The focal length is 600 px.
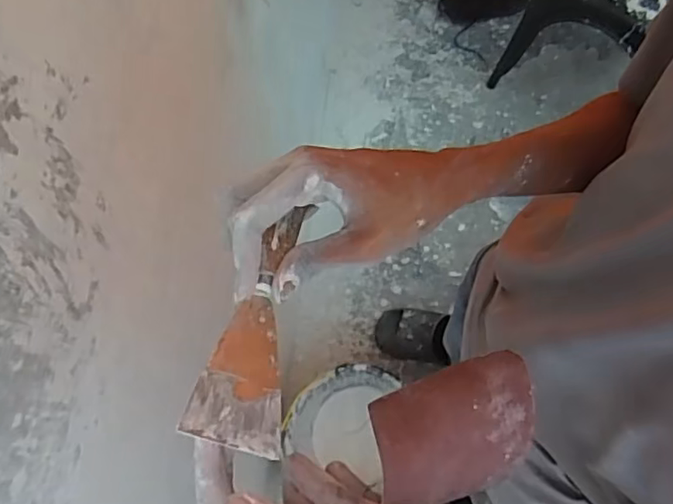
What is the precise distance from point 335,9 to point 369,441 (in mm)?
1191

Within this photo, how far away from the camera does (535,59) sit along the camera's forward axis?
1.75 meters

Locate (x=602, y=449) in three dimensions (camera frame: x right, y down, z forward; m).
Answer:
(0.163, 0.120, 0.363)

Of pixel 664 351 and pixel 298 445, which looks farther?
pixel 298 445

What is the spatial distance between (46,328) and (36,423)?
0.06 m

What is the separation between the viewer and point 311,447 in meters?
1.36

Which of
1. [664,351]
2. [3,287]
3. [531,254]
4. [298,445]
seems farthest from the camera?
[298,445]

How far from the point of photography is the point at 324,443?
137.1cm

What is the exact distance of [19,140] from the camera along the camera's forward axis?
38.2cm

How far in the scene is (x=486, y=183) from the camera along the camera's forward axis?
14.45 inches

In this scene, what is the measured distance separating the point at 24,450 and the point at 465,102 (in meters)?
1.53

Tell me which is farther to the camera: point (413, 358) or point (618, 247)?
point (413, 358)

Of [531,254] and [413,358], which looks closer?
[531,254]

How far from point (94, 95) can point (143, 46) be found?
90 millimetres

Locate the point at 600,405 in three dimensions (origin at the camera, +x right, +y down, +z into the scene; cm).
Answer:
(15.6, 9.0, 34.8)

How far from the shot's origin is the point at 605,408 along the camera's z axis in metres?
0.34

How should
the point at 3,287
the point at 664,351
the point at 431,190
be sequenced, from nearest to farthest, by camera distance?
the point at 664,351 → the point at 431,190 → the point at 3,287

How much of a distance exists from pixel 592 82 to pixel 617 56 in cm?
11.8

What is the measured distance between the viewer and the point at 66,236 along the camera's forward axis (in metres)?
0.45

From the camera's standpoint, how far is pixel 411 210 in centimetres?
34.7

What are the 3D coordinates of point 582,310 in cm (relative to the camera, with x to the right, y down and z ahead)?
(14.3, 3.4, 34.0)

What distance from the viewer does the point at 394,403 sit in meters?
0.36

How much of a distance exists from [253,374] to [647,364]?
197 millimetres
